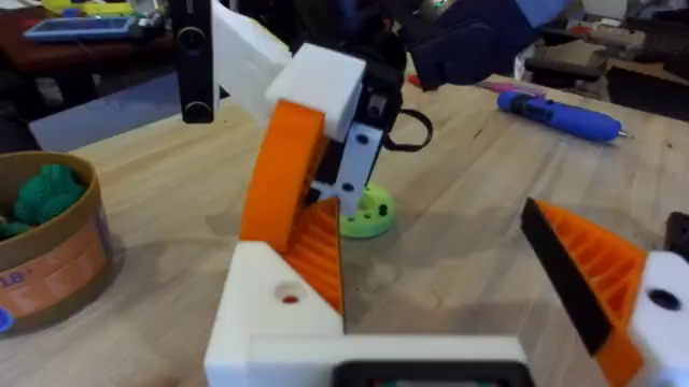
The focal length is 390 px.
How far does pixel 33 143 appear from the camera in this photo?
1325mm

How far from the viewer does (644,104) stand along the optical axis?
1.589m

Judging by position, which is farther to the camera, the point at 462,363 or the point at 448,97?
the point at 448,97

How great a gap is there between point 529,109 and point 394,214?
1.406ft

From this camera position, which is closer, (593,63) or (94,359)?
(94,359)

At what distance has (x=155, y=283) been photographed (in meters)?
0.371

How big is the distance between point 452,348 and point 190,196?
0.452 metres

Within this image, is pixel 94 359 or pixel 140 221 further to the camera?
pixel 140 221

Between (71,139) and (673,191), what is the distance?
1608mm

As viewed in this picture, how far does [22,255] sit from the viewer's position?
279 mm

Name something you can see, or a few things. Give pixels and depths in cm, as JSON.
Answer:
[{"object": "holder", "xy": [368, 221], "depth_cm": 43.3}]

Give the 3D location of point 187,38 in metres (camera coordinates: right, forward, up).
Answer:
(-0.111, 0.283, 0.115)

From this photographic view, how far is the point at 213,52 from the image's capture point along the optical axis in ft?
0.947

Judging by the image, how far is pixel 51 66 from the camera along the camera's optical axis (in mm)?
1196

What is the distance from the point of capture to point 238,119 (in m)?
0.665

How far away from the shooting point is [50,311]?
1.046 feet

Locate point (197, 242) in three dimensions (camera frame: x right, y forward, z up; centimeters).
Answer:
(-15.4, 41.9, -4.8)

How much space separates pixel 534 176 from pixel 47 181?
582 mm
